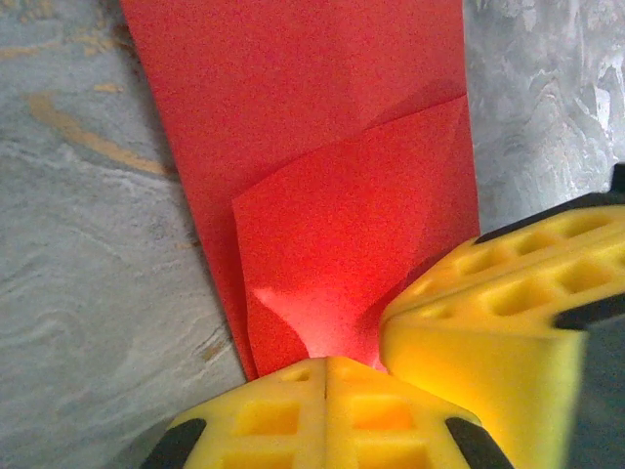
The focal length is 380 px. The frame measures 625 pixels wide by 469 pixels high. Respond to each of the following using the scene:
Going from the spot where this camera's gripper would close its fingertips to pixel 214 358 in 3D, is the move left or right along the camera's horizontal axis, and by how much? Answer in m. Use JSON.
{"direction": "left", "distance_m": 0.022}

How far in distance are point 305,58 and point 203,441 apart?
0.072 metres

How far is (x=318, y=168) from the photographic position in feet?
0.278

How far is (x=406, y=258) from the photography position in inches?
4.29

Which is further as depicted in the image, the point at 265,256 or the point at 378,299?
the point at 378,299

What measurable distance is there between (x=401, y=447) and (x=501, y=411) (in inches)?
0.94

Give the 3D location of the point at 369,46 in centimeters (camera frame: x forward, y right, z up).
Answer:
(9.0, 1.2, 4.5)

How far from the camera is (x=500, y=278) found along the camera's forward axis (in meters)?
0.082

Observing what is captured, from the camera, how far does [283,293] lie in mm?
82

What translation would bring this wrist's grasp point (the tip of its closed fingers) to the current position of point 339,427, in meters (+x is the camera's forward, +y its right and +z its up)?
(-0.032, 0.002, 0.005)

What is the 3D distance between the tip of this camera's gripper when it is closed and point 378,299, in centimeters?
2.5

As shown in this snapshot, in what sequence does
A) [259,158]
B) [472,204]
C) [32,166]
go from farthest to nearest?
[472,204], [259,158], [32,166]

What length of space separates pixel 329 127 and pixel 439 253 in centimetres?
5.8

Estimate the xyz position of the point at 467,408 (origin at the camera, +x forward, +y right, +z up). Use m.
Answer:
(0.074, 0.029, -0.034)

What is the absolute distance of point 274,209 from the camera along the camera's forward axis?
79 millimetres

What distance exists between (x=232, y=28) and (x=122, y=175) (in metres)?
0.032

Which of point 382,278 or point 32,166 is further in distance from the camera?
point 382,278

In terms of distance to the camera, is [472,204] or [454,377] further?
[472,204]

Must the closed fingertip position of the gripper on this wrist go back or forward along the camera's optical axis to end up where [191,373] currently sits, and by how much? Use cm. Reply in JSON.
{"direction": "back", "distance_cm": 2.0}

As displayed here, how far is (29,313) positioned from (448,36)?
11.8cm

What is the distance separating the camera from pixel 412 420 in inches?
2.53

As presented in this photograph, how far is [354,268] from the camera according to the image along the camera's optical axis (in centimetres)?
9.5

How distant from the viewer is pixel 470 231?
5.11 inches

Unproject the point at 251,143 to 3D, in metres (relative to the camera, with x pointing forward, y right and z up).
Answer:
(0.074, -0.013, 0.018)

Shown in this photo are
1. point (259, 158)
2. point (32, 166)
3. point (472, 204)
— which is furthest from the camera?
point (472, 204)

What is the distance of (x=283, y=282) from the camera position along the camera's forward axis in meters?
0.082

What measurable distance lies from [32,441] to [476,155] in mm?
134
